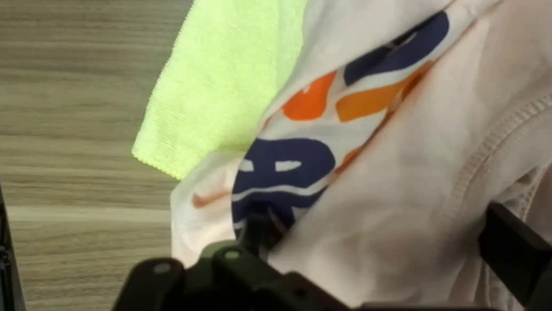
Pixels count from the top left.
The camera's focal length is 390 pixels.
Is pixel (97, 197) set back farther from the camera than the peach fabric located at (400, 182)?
yes

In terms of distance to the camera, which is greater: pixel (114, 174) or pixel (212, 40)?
pixel (114, 174)

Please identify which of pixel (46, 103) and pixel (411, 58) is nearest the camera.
pixel (411, 58)

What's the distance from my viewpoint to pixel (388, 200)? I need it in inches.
5.7 inches

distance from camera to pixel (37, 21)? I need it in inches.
9.3 inches

